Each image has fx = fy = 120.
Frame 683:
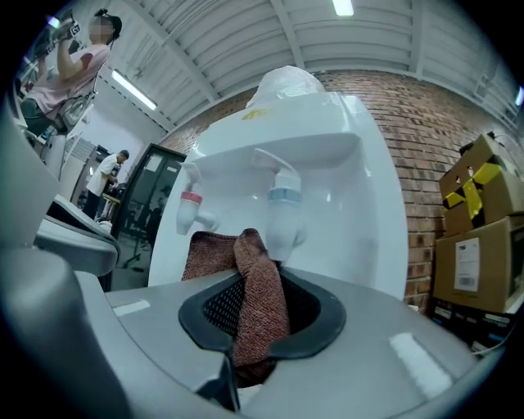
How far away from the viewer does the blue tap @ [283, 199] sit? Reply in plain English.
Somewhere near 3.0 inches.

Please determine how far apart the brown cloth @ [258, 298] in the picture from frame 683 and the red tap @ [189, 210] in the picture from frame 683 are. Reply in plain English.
Roughly 4.2 inches in a straight line.

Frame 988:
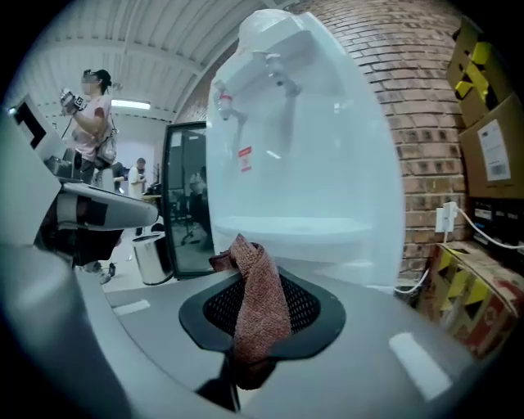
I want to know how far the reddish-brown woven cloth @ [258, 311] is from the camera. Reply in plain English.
It's roughly 2.4 inches from the lens.

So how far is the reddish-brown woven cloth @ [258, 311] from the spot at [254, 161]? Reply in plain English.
Just about 7.7 inches.

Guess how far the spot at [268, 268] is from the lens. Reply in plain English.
Around 3.1 inches.

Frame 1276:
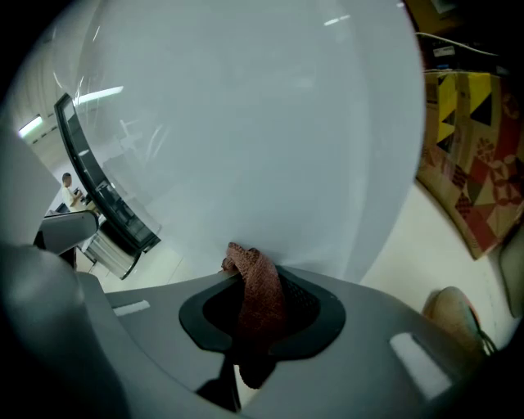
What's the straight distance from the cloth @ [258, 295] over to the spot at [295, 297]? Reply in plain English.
Approximately 0.9 inches.

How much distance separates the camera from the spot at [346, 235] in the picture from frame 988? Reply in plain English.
About 3.5 inches from the camera.

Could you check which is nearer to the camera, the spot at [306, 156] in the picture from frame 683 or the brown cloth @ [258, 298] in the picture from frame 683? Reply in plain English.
The closer one is the brown cloth @ [258, 298] in the picture from frame 683.

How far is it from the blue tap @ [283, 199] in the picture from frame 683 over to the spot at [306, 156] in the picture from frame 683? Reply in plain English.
About 3.2 inches.

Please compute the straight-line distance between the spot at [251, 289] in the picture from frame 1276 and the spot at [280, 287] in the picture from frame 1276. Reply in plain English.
They're about 0.8 inches apart.

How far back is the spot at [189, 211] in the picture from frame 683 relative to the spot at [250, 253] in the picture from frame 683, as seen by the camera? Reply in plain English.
Close to 1.1 inches.

